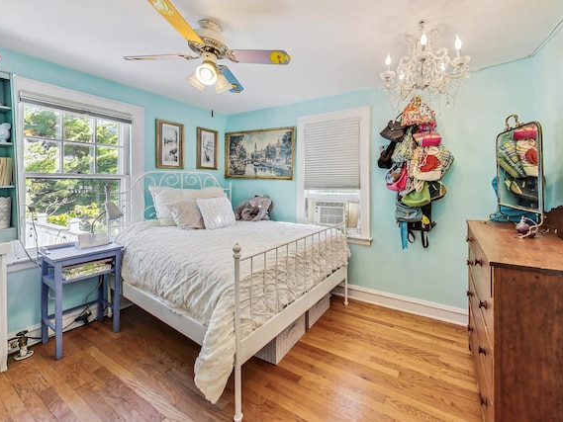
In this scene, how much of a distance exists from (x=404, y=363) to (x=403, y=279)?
97 centimetres

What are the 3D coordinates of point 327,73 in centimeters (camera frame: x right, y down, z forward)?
(44, -131, 244)

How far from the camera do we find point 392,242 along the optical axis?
2.74 meters

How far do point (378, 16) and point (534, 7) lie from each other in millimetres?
921

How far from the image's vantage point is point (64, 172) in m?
2.56

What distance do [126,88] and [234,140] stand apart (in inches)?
56.4

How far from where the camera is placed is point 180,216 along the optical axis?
271 centimetres

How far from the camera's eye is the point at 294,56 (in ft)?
7.03

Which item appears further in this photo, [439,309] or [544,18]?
[439,309]

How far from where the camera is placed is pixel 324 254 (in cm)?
239

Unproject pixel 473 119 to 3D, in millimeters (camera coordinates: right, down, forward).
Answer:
(1773, -846, 2283)

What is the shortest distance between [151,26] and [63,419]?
2.49 meters

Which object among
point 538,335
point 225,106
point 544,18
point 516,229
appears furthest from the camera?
point 225,106

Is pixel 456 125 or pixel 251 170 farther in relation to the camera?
pixel 251 170

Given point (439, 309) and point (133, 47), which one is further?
point (439, 309)

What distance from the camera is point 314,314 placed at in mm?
2468

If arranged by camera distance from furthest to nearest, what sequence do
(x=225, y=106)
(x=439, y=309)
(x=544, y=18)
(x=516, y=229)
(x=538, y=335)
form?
(x=225, y=106) → (x=439, y=309) → (x=544, y=18) → (x=516, y=229) → (x=538, y=335)

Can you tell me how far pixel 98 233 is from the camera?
2433 mm

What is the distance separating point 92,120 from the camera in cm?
272

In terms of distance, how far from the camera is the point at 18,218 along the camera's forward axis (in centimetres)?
208

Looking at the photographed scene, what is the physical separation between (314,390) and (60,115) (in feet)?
10.4

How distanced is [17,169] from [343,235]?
280 centimetres

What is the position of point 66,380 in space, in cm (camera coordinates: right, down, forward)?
(-144, 115, 182)
